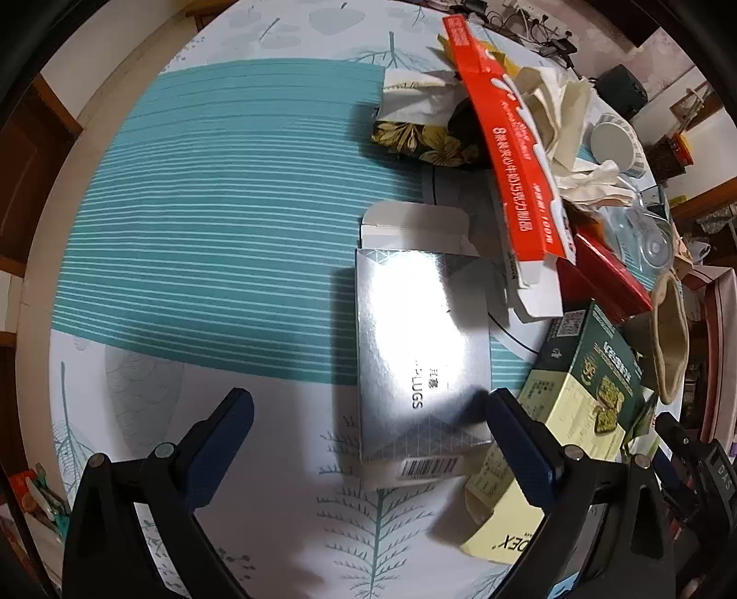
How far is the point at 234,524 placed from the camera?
9.7 cm

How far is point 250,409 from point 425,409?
0.221 feet

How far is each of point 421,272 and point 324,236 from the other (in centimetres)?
4.6

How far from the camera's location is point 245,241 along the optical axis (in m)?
0.116

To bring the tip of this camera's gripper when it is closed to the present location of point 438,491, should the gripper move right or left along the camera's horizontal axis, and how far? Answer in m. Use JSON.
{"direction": "right", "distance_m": 0.034}

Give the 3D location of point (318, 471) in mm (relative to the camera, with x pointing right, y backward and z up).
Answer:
(-21, -108, -69)

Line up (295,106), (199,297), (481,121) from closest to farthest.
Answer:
(481,121) < (199,297) < (295,106)

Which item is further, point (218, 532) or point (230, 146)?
point (230, 146)

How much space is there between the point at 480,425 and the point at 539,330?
70mm

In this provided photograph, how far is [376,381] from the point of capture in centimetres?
10.1

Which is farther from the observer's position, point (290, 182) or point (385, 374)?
point (290, 182)

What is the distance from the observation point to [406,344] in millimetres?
105

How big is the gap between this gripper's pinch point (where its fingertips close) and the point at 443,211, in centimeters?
9.4

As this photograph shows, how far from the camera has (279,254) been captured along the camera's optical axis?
0.118 metres

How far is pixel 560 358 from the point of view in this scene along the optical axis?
120 mm

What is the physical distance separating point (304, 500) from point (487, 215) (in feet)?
0.560

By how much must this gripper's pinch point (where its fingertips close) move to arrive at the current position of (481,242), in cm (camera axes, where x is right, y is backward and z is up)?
(6.0, -0.8, 7.1)

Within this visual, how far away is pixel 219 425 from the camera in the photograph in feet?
0.250

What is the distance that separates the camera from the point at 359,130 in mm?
134

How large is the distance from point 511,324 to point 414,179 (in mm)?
91

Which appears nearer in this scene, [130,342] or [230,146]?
[130,342]

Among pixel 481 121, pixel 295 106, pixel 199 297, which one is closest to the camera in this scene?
pixel 481 121

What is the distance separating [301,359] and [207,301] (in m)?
0.049

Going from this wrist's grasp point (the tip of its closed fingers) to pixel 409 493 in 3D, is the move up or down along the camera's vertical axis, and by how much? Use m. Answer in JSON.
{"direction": "down", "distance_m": 0.050}

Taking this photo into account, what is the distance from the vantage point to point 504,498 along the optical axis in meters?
0.096

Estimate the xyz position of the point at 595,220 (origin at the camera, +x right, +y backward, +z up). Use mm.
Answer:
(114, -103, 46)

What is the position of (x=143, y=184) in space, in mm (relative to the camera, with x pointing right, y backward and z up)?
(-126, -110, 72)
